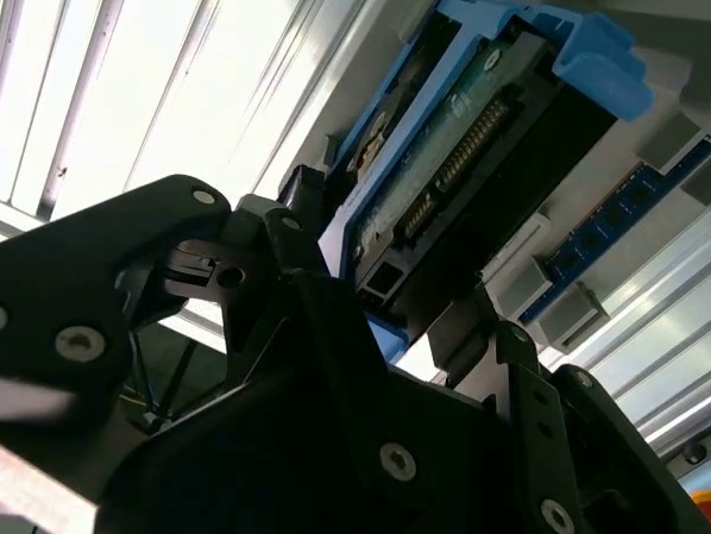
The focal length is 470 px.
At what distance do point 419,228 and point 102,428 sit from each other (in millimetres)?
70

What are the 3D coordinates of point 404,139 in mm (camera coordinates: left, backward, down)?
(-14, -130, -35)

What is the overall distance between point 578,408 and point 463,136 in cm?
6.7

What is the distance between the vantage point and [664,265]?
29.2 centimetres

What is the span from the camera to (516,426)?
0.08m

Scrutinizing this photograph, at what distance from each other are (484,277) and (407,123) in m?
0.16

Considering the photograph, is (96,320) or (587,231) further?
(587,231)

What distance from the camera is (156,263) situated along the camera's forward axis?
0.307 ft

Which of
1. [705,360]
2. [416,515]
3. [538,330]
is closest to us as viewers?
[416,515]

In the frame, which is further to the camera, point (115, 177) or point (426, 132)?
point (115, 177)

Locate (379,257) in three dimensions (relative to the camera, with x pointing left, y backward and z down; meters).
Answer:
(-0.005, -0.106, -0.002)

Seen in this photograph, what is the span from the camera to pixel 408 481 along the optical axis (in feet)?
0.21

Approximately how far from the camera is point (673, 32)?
0.395ft

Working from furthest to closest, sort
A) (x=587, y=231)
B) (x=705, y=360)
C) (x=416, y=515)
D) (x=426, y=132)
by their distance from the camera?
1. (x=705, y=360)
2. (x=587, y=231)
3. (x=426, y=132)
4. (x=416, y=515)

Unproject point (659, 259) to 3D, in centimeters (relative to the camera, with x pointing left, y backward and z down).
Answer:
(-18.6, -29.0, -0.4)

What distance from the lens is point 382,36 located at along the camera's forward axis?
21.9cm

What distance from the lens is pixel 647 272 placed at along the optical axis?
294 mm

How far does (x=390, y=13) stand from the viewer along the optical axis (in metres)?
0.21

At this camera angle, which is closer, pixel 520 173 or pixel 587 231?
pixel 520 173

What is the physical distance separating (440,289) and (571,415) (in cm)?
4.2

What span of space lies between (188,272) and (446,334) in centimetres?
7.1

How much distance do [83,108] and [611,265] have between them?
31.3cm

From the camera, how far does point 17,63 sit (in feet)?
0.76
